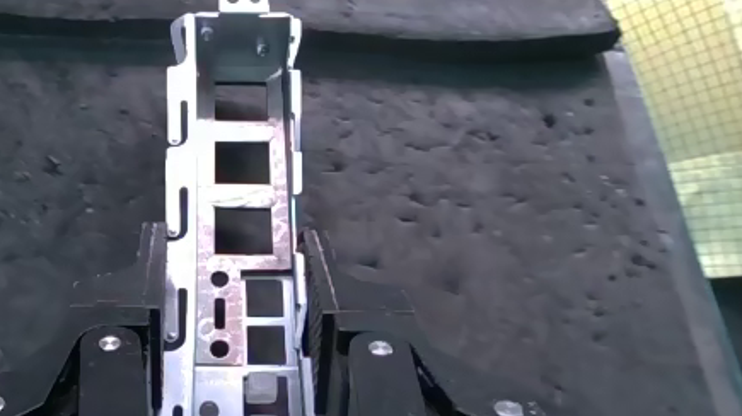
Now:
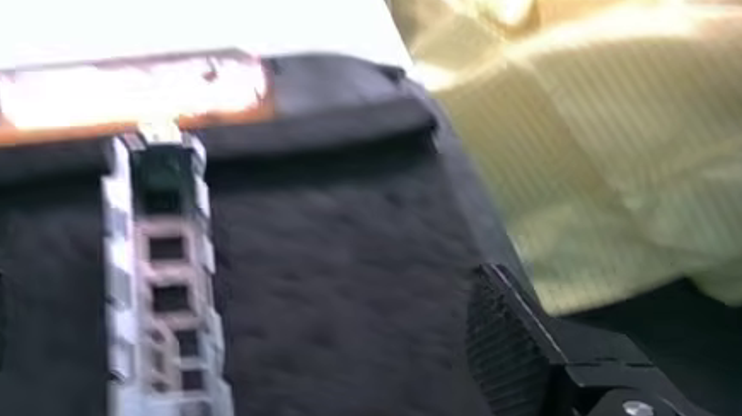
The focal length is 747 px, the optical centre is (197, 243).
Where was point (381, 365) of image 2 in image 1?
[516, 328]
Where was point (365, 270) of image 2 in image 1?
[509, 204]
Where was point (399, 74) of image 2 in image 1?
out of view
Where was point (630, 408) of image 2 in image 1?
on the gripper
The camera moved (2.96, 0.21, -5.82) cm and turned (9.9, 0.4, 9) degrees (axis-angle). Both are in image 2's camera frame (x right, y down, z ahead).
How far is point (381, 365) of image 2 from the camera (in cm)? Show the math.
Match in image 1: (516, 328)
Lens distortion: small
With the camera's turn undone = (516, 328) rotated by (-9.9, -0.4, -9) degrees = (539, 409)
Parallax in x = 539 - 381 = 158 px
Pixels from centre = 539 - 197 = 342 px
Depth = (focal length * move right - pixels from centre * move ahead) / parallax = (747 * 2.96 - 342 * (-5.82)) / 158 = (2211.12 - (-1990.44)) / 158 = 4201.56 / 158 = 26.6 cm
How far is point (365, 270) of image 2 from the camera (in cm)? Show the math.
Match in image 1: (509, 204)
Lens distortion: small
With the camera's turn undone = (509, 204) rotated by (-9.9, -0.4, -9) degrees = (503, 285)
Parallax in x = 503 - 365 = 138 px
Pixels from centre = 503 - 197 = 306 px
Depth = (focal length * move right - pixels from centre * move ahead) / parallax = (747 * 2.96 - 306 * (-5.82)) / 138 = (2211.12 - (-1780.92)) / 138 = 3992.04 / 138 = 28.9 cm
